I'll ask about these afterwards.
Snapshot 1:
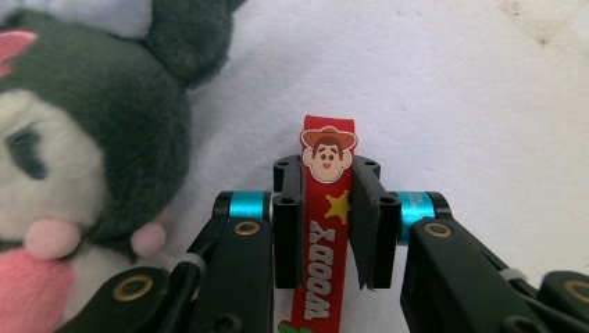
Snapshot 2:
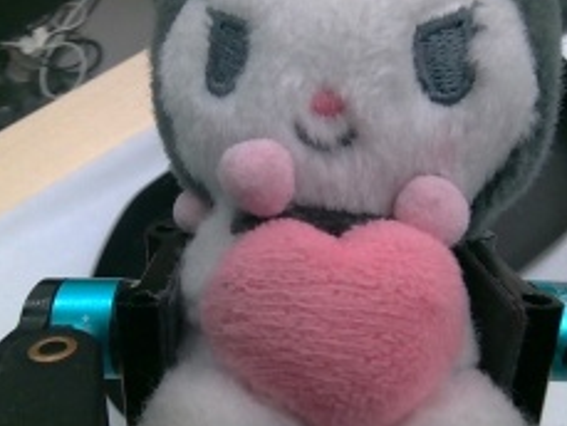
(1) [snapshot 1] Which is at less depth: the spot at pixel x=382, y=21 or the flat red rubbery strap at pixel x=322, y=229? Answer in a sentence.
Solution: I'd say the flat red rubbery strap at pixel x=322, y=229.
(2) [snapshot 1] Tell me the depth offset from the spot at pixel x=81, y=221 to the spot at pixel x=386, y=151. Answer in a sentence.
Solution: That's about 0.043 meters.
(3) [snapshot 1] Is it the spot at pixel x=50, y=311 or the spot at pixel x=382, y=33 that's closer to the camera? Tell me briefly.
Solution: The spot at pixel x=50, y=311, it seems.
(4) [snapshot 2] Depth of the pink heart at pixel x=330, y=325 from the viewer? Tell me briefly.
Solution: 0.047 meters, roughly.
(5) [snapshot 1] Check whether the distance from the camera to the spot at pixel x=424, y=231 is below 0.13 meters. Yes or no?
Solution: Yes.
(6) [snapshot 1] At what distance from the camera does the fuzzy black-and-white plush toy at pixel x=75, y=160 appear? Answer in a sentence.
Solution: Its depth is about 0.065 meters.
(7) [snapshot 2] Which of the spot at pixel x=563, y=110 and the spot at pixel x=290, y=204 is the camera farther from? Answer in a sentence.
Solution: The spot at pixel x=563, y=110, it's more distant.
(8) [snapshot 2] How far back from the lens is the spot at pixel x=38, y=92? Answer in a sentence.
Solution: I'd say 1.228 meters.
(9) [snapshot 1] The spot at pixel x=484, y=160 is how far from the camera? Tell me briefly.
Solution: 0.113 meters, roughly.
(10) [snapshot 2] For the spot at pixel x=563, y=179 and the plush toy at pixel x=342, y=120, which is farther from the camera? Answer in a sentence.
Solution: The spot at pixel x=563, y=179 is further.
